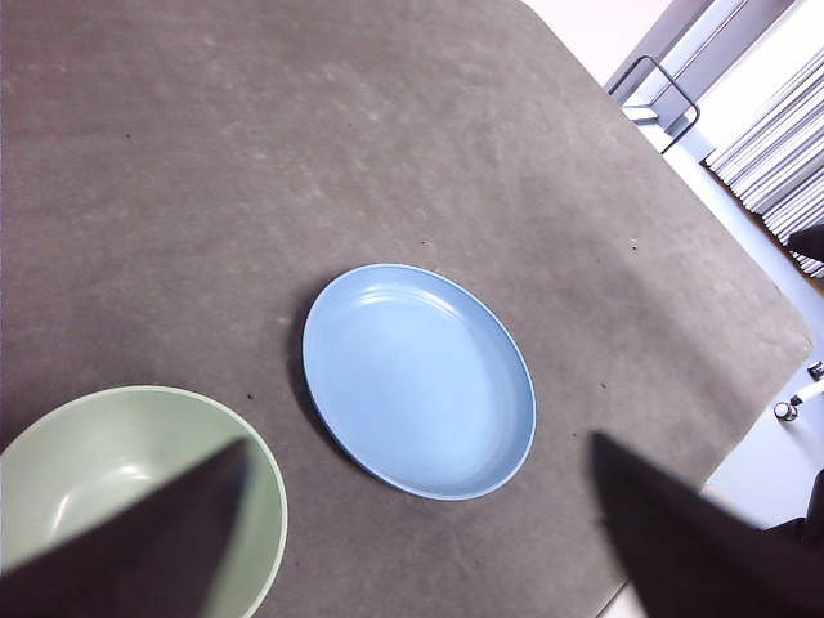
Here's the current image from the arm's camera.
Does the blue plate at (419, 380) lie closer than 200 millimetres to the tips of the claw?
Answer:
No
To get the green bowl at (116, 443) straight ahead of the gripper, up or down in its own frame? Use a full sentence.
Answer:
In the gripper's frame, the vertical direction toward the green bowl at (116, 443) is down.
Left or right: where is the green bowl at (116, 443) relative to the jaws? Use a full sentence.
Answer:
Aligning the TCP with the green bowl requires a shift to the left.
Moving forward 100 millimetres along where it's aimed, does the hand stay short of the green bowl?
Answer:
Yes
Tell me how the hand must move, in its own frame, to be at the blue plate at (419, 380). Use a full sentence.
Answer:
Using the gripper's own axes, the move from the fingertips to the blue plate at (419, 380) is 3 millimetres to the left, 145 millimetres down and 312 millimetres forward.
